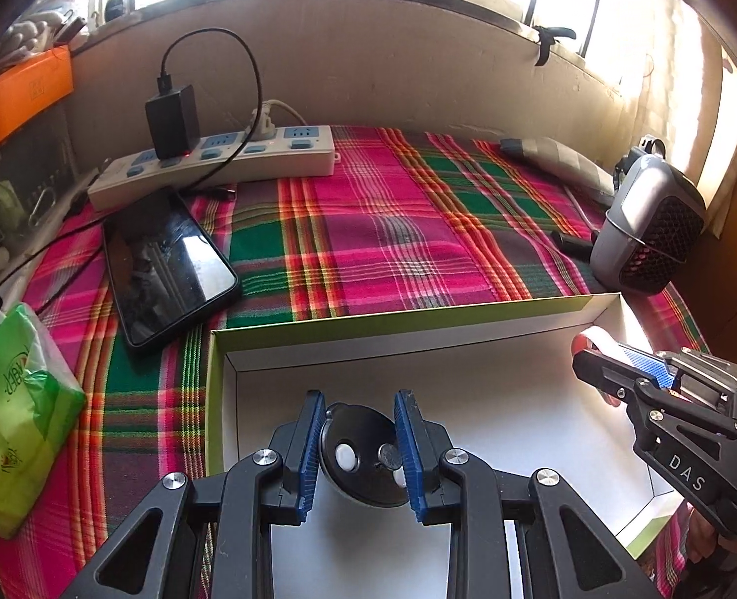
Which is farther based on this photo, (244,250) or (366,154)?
(366,154)

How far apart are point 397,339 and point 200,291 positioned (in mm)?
110

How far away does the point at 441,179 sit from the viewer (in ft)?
0.932

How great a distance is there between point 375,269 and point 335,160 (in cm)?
15.2

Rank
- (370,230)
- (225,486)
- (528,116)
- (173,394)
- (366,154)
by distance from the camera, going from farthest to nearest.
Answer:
(528,116) > (366,154) > (370,230) > (173,394) > (225,486)

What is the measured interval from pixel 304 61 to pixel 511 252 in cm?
33.7

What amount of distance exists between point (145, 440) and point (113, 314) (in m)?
0.089

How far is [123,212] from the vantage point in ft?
0.627

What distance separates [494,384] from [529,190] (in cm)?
27.7

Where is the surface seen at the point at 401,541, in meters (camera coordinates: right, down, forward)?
(0.014, 0.097, 0.094)

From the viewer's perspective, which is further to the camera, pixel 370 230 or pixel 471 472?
pixel 370 230

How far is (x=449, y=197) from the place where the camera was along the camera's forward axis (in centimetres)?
26.3

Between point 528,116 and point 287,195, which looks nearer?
point 287,195

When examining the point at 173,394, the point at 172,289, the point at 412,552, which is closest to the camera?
the point at 412,552

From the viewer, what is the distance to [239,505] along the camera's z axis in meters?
0.053

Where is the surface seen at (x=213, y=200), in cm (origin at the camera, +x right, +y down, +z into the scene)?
(-12.8, -8.5, 22.2)

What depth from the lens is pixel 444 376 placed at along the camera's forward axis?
0.145 metres

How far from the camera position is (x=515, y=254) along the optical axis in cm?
22.2

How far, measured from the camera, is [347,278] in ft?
0.587

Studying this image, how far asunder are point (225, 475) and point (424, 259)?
172mm

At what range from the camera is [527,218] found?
0.268 meters

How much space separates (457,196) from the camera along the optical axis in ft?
0.880

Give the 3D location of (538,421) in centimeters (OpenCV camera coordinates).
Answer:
(9.1, 6.3, 13.4)
